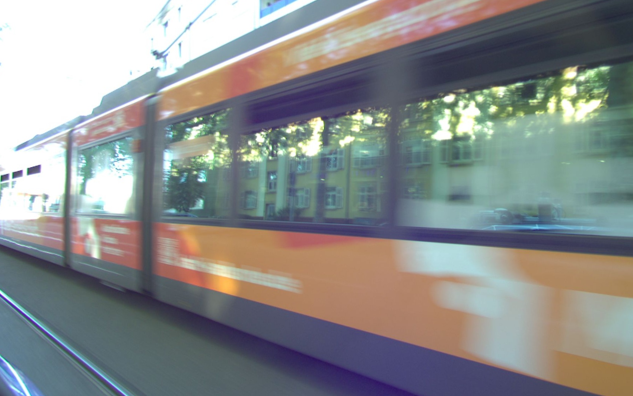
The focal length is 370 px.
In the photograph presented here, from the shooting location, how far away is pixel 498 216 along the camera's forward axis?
206 centimetres

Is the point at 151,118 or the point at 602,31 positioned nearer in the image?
the point at 602,31

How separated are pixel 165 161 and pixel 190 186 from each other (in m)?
0.56

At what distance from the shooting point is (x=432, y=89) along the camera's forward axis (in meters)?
2.35

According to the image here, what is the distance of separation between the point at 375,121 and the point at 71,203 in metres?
6.83

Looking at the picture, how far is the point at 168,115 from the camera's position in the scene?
15.7 feet

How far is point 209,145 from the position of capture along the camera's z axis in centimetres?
399

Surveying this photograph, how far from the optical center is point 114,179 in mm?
5768

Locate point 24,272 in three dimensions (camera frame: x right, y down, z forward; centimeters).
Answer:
(-615, 153, 776)

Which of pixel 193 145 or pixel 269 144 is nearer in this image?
pixel 269 144

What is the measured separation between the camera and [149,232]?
16.0ft

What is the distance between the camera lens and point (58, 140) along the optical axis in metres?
7.69

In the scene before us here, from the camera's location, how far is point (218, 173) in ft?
12.9

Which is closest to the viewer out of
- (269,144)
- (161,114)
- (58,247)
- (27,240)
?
(269,144)

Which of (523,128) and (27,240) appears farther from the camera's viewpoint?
(27,240)

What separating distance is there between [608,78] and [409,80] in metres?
1.05

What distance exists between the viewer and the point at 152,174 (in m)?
4.92

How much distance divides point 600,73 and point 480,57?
663 millimetres

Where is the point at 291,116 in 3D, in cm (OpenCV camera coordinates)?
(-22, -68, 318)

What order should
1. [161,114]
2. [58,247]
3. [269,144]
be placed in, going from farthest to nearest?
[58,247] > [161,114] > [269,144]

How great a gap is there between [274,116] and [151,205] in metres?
2.50

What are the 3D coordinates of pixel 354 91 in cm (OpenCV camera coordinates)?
(28, -77, 274)

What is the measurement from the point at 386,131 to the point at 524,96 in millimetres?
852
